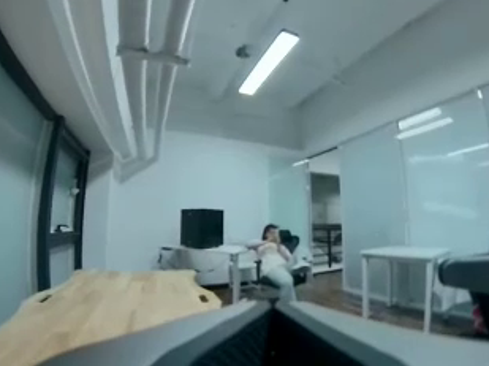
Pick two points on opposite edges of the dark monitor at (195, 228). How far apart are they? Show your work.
True span ~ 53.5 cm
Edge pixels: (181, 228), (222, 228)
Apparent span = 222 - 181 = 41 px
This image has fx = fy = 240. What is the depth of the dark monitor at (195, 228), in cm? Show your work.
Distance = focal length * true span / apparent span = 240 * 53.5 / 41 = 313.2 cm
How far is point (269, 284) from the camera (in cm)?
262.3
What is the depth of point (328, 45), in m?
3.076
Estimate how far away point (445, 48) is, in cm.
229.0
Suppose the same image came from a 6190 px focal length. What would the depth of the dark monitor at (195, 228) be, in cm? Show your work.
Distance = focal length * true span / apparent span = 6190 * 53.5 / 41 = 8077.2 cm
